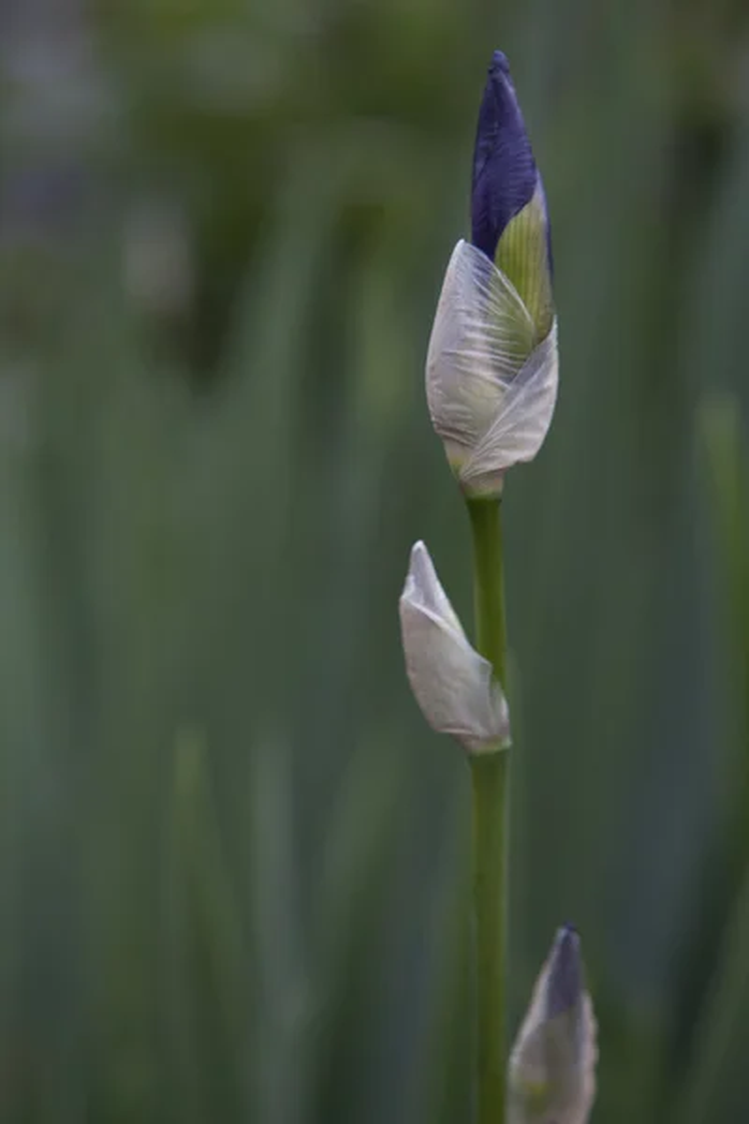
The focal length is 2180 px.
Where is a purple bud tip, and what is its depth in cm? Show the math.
Pixel: (500, 160)
Opposite edges: (493, 259), (500, 51)
Size in pixels = √((500 - 493)² + (259 - 51)²) = 208 px
Actual size ≈ 4.4 cm
Depth = focal length · actual size / size in pixels = 2180 · 4.4 / 208 = 46.1 cm
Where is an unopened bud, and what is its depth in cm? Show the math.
Pixel: (448, 665)
Opposite edges: (412, 549), (485, 752)
Size in pixels = √((485 - 412)² + (752 - 549)²) = 216 px
Actual size ≈ 4.7 cm
Depth = focal length · actual size / size in pixels = 2180 · 4.7 / 216 = 47.4 cm
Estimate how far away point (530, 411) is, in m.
0.467
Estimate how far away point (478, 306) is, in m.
0.460
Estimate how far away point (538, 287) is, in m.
0.462
